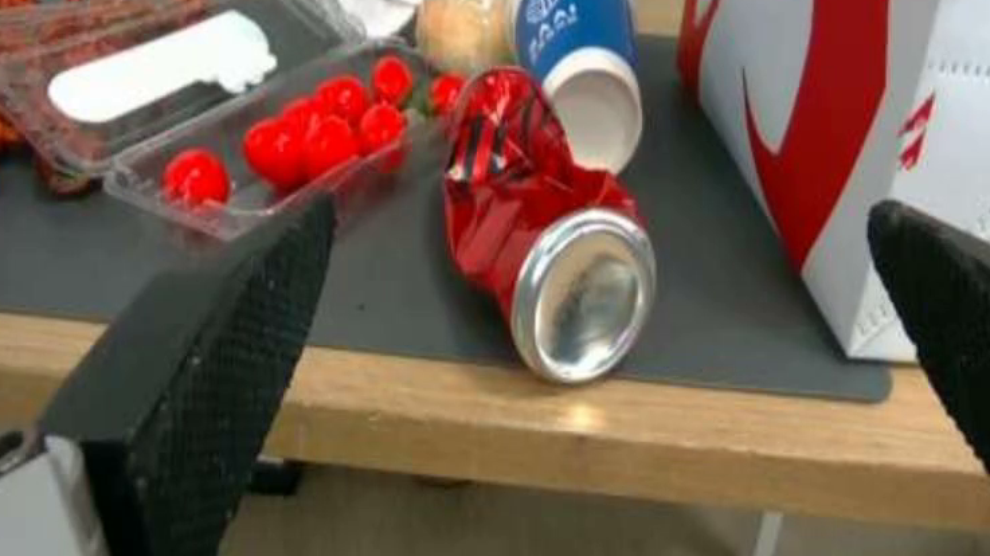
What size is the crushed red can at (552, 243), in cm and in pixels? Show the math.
Physical size ≈ 12.9 cm
Edges: (457, 109), (628, 350)
Size in the image = √((628 − 457)² + (350 − 109)²) = 296 px
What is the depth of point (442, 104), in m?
0.394
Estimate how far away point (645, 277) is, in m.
0.239
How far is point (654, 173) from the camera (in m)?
0.390
